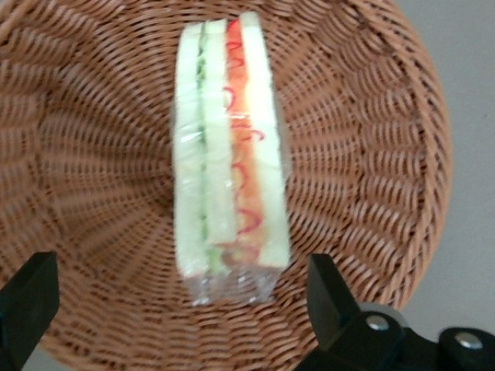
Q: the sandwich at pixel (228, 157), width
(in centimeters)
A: 5.2cm.
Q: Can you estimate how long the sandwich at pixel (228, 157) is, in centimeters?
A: 15.1cm.
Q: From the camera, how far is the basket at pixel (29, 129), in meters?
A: 0.281m.
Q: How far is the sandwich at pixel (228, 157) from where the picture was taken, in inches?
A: 7.5in.
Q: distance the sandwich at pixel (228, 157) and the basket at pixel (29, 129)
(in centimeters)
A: 15.8cm.
